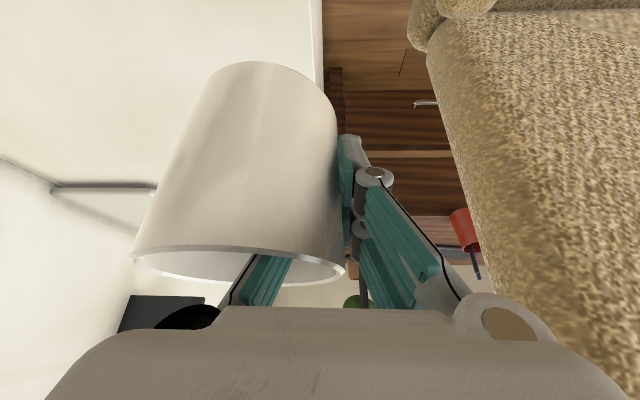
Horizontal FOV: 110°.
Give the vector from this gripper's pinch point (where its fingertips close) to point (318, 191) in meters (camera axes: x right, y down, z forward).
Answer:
(-0.006, 0.007, -0.040)

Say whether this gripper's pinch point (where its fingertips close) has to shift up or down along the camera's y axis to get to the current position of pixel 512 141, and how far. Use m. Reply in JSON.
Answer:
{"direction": "up", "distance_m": 0.049}

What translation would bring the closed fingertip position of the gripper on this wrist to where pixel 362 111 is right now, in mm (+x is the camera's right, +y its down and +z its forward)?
(157, -329, 734)

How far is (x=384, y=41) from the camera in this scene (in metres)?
0.936

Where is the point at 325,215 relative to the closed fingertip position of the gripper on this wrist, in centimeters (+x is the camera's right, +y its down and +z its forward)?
(-0.4, 1.7, -4.2)

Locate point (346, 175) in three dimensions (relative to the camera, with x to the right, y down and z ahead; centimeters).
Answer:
(1.1, -1.0, 9.3)

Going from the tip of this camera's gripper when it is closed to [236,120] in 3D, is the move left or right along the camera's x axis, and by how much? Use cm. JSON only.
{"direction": "left", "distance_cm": 3.9}

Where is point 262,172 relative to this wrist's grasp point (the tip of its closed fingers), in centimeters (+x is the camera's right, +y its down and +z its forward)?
(-2.6, 0.1, -5.1)

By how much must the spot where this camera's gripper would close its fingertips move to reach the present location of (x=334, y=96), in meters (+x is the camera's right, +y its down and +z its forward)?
(0.055, -0.427, 0.822)

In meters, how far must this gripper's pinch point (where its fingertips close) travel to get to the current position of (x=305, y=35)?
0.165

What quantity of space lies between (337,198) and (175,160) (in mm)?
68

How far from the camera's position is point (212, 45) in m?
0.220

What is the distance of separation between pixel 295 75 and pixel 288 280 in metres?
0.115

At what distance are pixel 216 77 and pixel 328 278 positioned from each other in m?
0.114

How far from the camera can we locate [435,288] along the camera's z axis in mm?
51

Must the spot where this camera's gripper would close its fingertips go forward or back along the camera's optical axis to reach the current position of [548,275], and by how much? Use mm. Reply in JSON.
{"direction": "forward", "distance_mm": 49}

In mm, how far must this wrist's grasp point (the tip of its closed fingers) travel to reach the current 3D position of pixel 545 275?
195

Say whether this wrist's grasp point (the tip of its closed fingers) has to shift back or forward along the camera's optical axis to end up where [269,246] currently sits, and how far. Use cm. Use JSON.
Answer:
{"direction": "back", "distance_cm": 6.1}

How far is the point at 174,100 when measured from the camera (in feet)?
0.918

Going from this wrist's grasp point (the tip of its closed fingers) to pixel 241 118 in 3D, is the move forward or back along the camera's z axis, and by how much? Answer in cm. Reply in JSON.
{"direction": "back", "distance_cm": 4.0}
